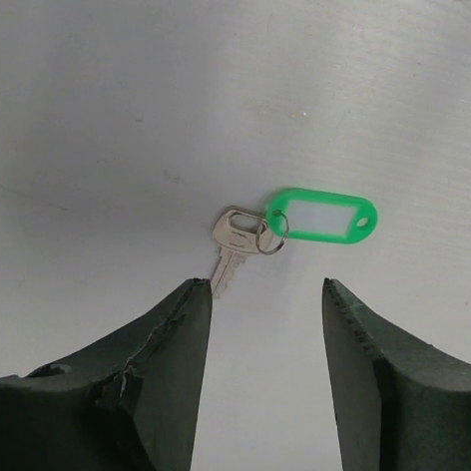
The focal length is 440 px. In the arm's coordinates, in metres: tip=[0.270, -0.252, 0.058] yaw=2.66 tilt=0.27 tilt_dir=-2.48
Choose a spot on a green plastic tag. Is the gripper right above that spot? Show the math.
Green plastic tag: at (333, 217)
Going straight down, the gripper lands at: (256, 224)
Offset right in the image ~ 0.033 m
Offset up in the image ~ 0.000 m
Image right, in the arm's axes = (cos(yaw), sin(yaw)) = (cos(2.66), sin(2.66)) = (-0.886, 0.463)
Image up, in the arm's axes = (-sin(yaw), cos(yaw)) = (-0.463, -0.886)
Move = offset right * image right + offset up * image up = 0.033 * (-0.886, 0.463) + 0.000 * (-0.463, -0.886) = (-0.029, 0.015) m
Target = tip + move = (0.270, -0.252) + (-0.029, 0.015) = (0.241, -0.237) m
Length of the move = sqrt((-0.029)**2 + 0.015**2) = 0.033 m
Lined up (within 0.02 m)? 0.033 >= 0.02, so no
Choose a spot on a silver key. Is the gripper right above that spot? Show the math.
Silver key: at (236, 238)
Going straight down, the gripper lands at: (256, 224)
Offset right in the image ~ -0.008 m
Offset up in the image ~ -0.008 m
Image right, in the arm's axes = (cos(yaw), sin(yaw)) = (cos(2.66), sin(2.66)) = (-0.886, 0.463)
Image up, in the arm's axes = (-sin(yaw), cos(yaw)) = (-0.463, -0.886)
Move = offset right * image right + offset up * image up = -0.008 * (-0.886, 0.463) + (-0.008) * (-0.463, -0.886) = (0.011, 0.003) m
Target = tip + move = (0.270, -0.252) + (0.011, 0.003) = (0.281, -0.249) m
Length of the move = sqrt(0.011**2 + 0.003**2) = 0.011 m
Lined up (within 0.02 m)? 0.011 < 0.02, so yes
